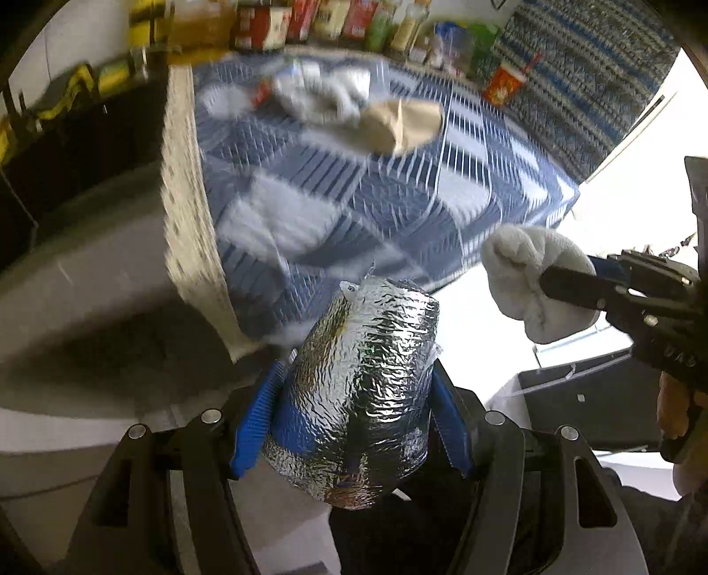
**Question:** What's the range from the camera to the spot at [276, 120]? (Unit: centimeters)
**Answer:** 23.9 cm.

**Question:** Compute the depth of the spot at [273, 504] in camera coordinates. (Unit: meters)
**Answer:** 0.736 m.

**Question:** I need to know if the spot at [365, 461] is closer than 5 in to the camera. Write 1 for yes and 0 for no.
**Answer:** 1

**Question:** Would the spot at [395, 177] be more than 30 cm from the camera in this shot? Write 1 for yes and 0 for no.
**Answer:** 0

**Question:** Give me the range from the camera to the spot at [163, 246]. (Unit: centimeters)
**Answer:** 15.8 cm.

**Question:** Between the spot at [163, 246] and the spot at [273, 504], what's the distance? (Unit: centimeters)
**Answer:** 98.4 cm.

